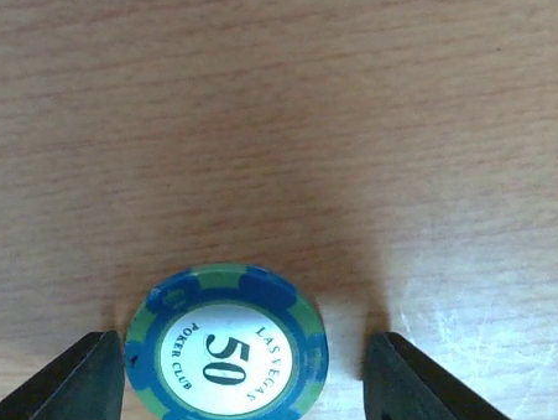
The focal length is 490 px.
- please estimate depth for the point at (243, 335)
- approximately 9 cm
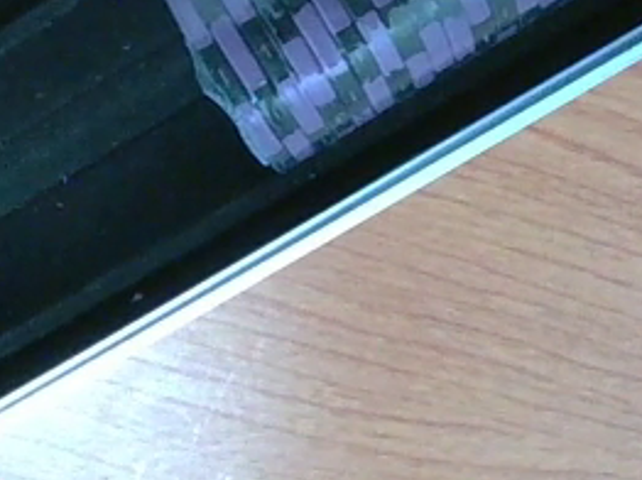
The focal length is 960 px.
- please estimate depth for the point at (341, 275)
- approximately 20 cm
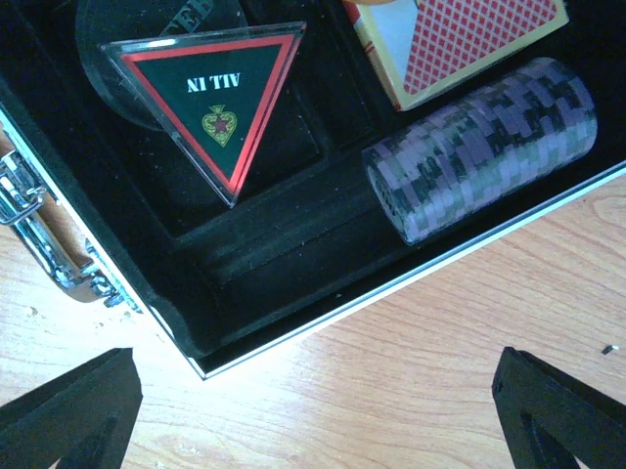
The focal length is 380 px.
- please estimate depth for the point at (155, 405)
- approximately 19 cm
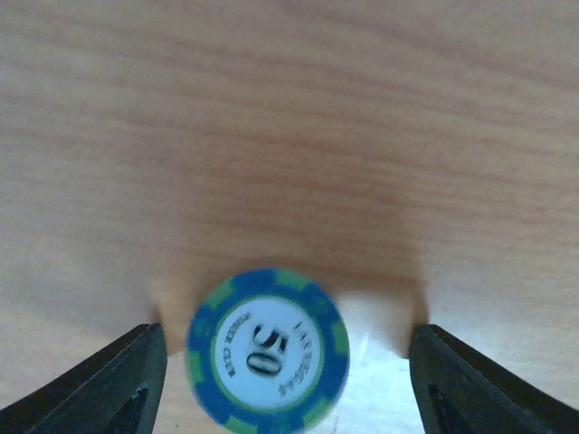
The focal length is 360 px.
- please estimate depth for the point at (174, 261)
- approximately 9 cm
